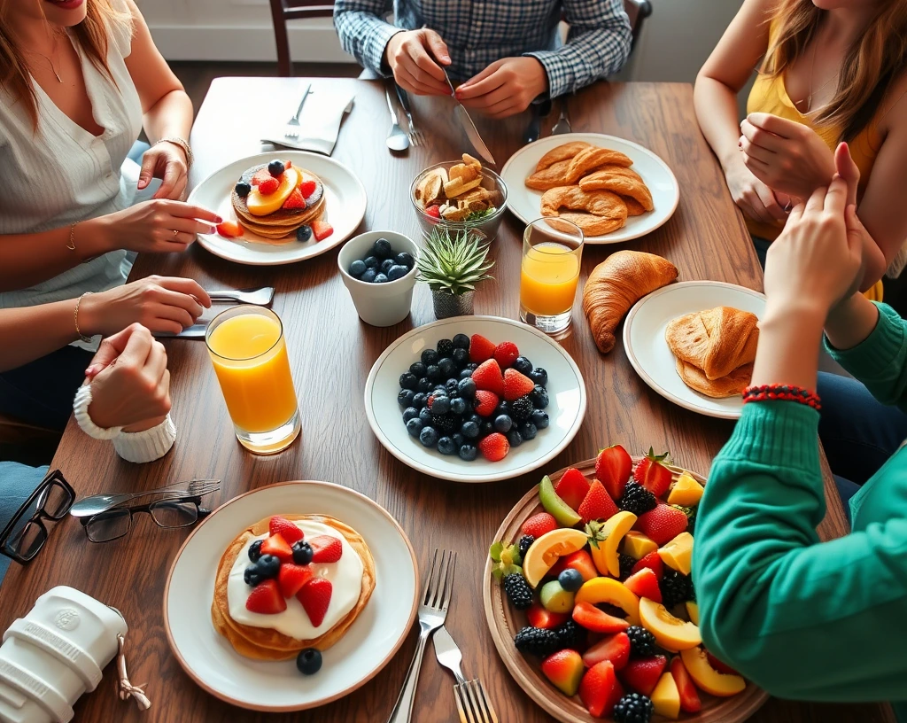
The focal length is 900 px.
The estimated depth of the spot at (740, 602) from the camera is 29.5 in.
As the crow flies, the spot at (362, 220) to the plate of mixed berries at (475, 398) is 15.7 in.
Of the fruit platter at (608, 597) and the spot at (340, 395), the one with the larger depth is the spot at (340, 395).
The fruit platter at (608, 597) lies at a distance from the white plate at (284, 674) of about 11.9 in.
Of the pair the white plate with croissant at (592, 186) and the plate of mixed berries at (475, 398), the one farther out is the white plate with croissant.
Given the white plate at (284, 674) and the spot at (309, 265), the farther one from the lens is the spot at (309, 265).
The vector from the white plate with croissant at (592, 186) to the pancake with whipped cream at (295, 614) has a length of 28.6 in.
